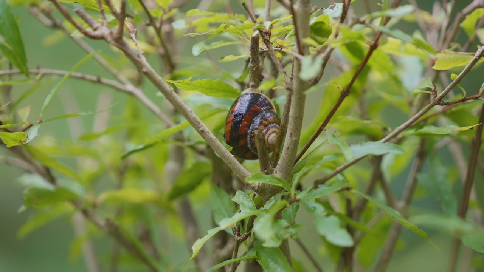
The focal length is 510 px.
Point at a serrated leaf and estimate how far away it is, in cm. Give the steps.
Location: (397, 217)
Edges: (352, 189), (439, 249)
Size in pixels = √((439 − 352)² + (249 − 189)²) = 106 px
True size ≈ 4.9 cm
Depth = focal length × true size / size in pixels = 510 × 4.9 / 106 = 23.6 cm
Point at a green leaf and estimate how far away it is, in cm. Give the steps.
Location: (168, 133)
Edges: (122, 155), (224, 108)
Size in pixels = √((224 − 122)² + (155 − 108)²) = 112 px
True size ≈ 6.2 cm
Depth = focal length × true size / size in pixels = 510 × 6.2 / 112 = 28.2 cm
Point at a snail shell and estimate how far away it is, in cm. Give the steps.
Location: (250, 123)
Edges: (239, 156), (261, 93)
Size in pixels = √((261 − 239)² + (156 − 93)²) = 67 px
True size ≈ 3.2 cm
Depth = focal length × true size / size in pixels = 510 × 3.2 / 67 = 24.4 cm
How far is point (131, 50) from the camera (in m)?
0.231
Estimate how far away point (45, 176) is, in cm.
35.4
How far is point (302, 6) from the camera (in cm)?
20.2
